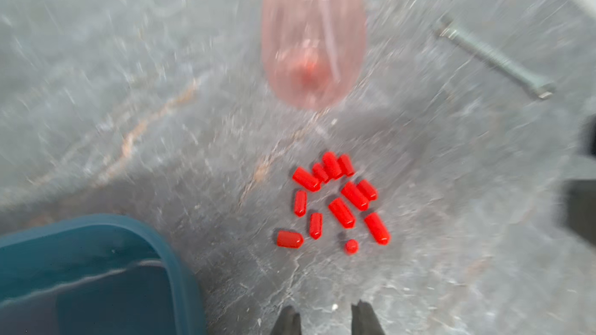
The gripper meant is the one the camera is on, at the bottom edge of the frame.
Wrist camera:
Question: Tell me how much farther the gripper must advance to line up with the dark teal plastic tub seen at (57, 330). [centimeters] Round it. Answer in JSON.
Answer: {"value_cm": 5}

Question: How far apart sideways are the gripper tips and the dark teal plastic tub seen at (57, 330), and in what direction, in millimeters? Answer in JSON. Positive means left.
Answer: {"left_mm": 166}

